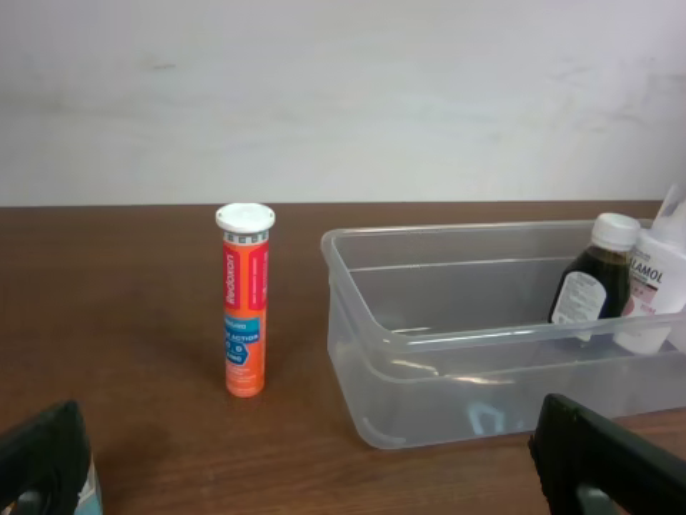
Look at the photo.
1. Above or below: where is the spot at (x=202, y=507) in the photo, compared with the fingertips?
below
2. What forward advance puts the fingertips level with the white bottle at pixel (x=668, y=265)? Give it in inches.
~9.9 inches
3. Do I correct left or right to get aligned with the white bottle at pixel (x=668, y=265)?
right
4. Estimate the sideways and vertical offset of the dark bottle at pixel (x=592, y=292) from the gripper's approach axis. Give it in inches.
8.7 inches to the right, 4.5 inches down
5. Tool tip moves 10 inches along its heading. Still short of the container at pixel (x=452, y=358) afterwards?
no
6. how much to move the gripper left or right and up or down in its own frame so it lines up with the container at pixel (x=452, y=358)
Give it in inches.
3.0 inches to the right, 3.6 inches down
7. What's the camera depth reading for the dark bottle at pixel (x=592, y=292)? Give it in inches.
~14.5 inches
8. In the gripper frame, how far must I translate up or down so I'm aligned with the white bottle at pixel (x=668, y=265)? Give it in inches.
3.6 inches down
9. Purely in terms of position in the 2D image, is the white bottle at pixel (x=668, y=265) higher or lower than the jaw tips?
higher
